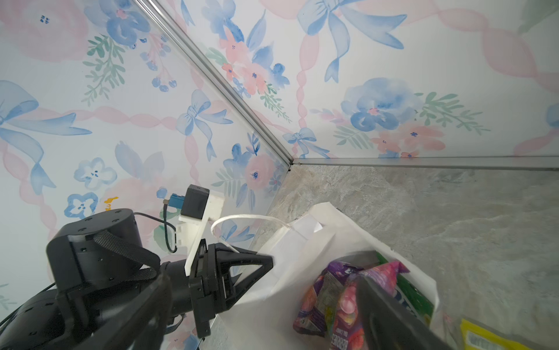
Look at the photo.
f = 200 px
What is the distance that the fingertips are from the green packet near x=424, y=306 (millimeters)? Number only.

260

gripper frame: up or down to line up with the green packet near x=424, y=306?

down

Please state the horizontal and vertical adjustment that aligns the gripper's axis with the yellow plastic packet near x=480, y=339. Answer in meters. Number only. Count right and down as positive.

0.288, 0.210

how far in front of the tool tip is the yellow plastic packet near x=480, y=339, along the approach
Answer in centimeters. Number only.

7.6

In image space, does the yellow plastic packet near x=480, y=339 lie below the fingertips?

yes

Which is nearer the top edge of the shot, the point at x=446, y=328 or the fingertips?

the fingertips

